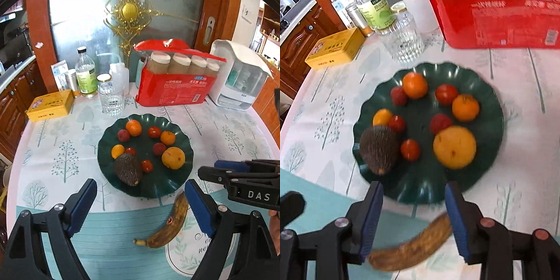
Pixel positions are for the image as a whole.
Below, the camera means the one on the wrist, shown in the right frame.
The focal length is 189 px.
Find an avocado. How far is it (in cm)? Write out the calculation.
Position in the image: (379, 152)
Edge pixels: (377, 175), (380, 125)
Size in pixels = sqrt((380 - 377)^2 + (175 - 125)^2) = 50 px
True size ≈ 7.2 cm
Distance from the camera = focal length * true size / size in pixels = 189 * 7.2 / 50 = 27.2 cm
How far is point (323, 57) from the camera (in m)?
0.459
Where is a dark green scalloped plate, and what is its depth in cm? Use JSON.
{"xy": [428, 193], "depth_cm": 24.3}
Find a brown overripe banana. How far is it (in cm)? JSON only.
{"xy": [413, 246], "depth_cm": 20.9}
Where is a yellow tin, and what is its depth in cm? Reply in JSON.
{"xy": [335, 48], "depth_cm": 43.8}
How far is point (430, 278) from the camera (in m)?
0.210
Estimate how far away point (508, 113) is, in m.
0.267
